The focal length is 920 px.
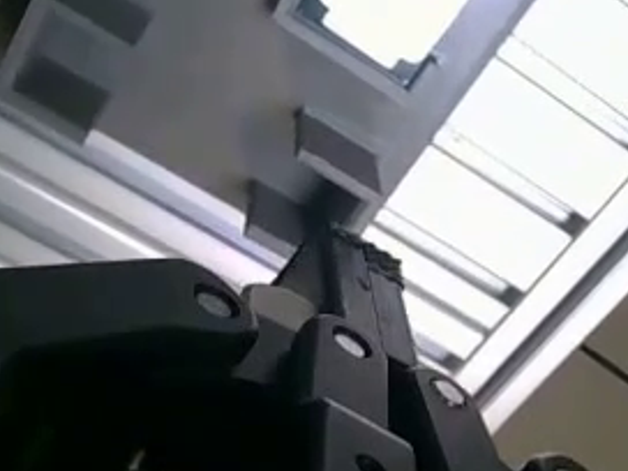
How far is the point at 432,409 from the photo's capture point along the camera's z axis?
116mm

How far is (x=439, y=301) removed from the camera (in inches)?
14.95

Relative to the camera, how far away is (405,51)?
12.24 inches

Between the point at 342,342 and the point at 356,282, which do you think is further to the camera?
the point at 356,282

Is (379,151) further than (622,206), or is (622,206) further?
(622,206)

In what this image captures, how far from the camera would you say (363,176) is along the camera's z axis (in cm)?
31.4

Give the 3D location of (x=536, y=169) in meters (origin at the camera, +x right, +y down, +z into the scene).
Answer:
(0.085, -0.025, 0.354)

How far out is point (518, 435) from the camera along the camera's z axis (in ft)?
4.77

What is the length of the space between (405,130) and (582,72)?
0.07 metres

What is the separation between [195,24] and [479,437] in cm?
23.3

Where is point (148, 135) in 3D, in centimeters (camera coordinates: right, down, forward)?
(-6.0, -3.6, 33.8)

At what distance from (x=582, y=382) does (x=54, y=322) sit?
140.4cm

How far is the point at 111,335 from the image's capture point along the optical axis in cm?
9.3

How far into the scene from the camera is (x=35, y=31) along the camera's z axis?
28.3cm

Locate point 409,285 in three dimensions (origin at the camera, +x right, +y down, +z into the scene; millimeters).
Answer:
(39, 21, 376)

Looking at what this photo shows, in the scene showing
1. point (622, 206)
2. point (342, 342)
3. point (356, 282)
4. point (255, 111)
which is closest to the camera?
point (342, 342)

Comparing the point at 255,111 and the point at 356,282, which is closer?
the point at 356,282

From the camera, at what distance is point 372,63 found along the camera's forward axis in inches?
12.45

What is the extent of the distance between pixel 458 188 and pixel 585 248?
2.37 inches

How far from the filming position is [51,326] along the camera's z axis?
0.295 ft

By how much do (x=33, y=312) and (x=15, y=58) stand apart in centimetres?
21.5

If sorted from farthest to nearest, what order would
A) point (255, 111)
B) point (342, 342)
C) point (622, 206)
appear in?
point (622, 206), point (255, 111), point (342, 342)

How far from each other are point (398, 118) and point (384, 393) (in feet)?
0.77
